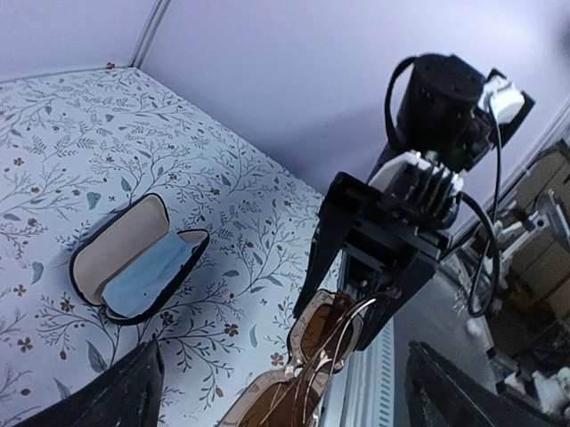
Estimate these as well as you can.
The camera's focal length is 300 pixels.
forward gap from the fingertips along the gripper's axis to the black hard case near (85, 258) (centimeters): 12.6
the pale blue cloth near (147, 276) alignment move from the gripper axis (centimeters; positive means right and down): -13.8, 9.6
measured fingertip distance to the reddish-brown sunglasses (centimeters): 7.2
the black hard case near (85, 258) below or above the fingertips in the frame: above
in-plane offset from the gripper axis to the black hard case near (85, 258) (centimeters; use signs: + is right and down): -17.7, 5.1
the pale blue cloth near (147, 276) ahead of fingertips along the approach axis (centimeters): 16.4
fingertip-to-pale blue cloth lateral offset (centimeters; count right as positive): -13.8
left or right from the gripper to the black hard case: left
